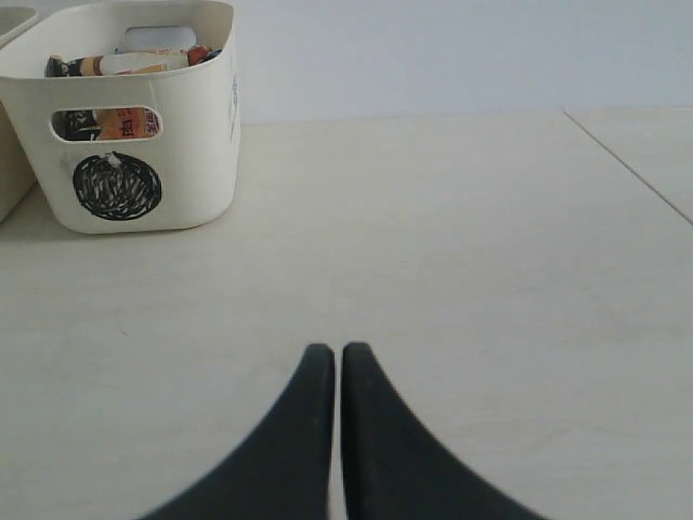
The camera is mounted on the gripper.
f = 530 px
Query: Tell me the distance between the circle bin at (195,163) and the point at (624,62).
A. 538 mm
B. 330 mm
Result: A. 538 mm
Query: I'm trying to figure out if the circle bin at (195,163) or the point at (303,119) is closer to the camera. Which?
A. the circle bin at (195,163)
B. the point at (303,119)
Result: A. the circle bin at (195,163)
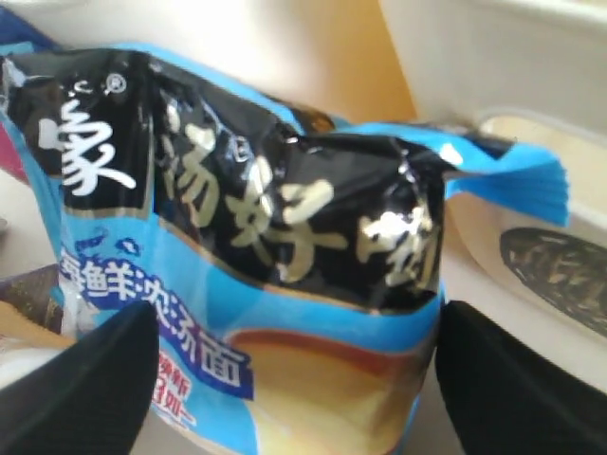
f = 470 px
Query: Tell me the distance between the blue packet at (266,246) and the point at (45,281).
A. 176 mm
B. 88 mm
C. 705 mm
D. 353 mm
Result: A. 176 mm
Query: I'm trying to figure out if the point at (45,281) or the point at (477,396) is closer to the camera. Which?
A. the point at (45,281)
B. the point at (477,396)
Result: B. the point at (477,396)
